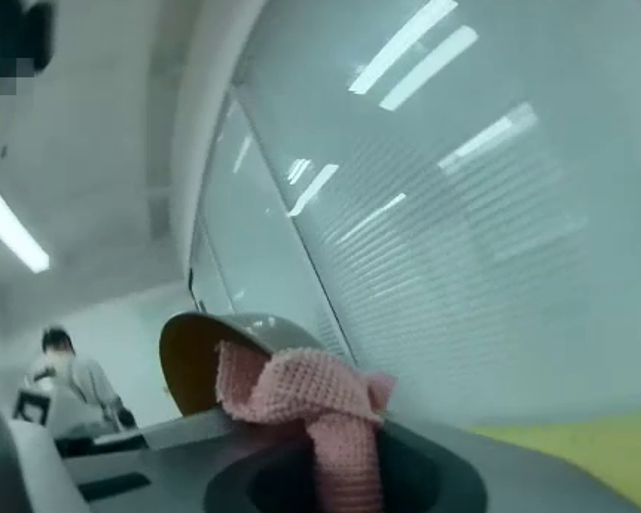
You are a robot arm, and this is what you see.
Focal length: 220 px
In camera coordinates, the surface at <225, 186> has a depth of 126 cm.
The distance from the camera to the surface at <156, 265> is 309 cm.
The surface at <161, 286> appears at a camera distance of 299 cm.
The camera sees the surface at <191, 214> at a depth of 188 cm.
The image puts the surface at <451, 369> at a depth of 44 cm.
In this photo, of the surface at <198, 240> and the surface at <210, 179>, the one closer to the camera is the surface at <210, 179>.
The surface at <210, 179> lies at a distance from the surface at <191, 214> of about 61 cm.
